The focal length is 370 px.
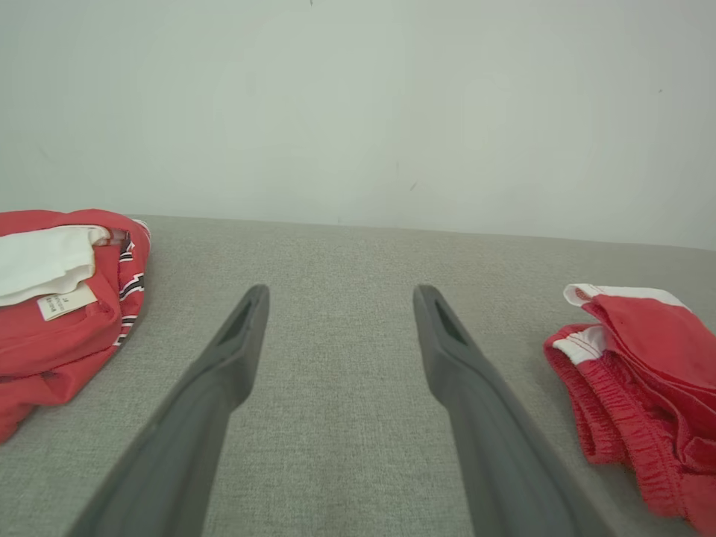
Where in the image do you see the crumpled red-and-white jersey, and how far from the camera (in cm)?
(10, 329), 20.6 cm

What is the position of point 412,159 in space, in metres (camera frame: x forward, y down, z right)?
(0.586, -0.174, 0.086)

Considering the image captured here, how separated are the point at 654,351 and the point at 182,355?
11.37 inches

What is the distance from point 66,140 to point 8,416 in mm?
483

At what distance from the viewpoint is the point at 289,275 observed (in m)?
0.326

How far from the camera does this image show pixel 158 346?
0.240 meters

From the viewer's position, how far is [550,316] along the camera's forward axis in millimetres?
323

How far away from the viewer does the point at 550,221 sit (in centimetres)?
68.2

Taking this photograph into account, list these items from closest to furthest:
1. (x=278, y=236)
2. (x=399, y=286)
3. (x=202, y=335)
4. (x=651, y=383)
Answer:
(x=651, y=383)
(x=202, y=335)
(x=399, y=286)
(x=278, y=236)

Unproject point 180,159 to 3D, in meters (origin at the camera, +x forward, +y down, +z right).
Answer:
(0.533, -0.166, -0.269)

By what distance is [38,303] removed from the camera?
223 mm

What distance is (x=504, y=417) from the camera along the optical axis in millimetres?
66

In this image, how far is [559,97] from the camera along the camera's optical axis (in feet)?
1.851

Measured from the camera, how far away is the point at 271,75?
494 mm

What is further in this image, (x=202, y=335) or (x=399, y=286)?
(x=399, y=286)

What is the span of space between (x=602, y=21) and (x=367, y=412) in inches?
24.76

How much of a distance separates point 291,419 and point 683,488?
19.8 centimetres

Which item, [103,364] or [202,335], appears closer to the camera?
[103,364]
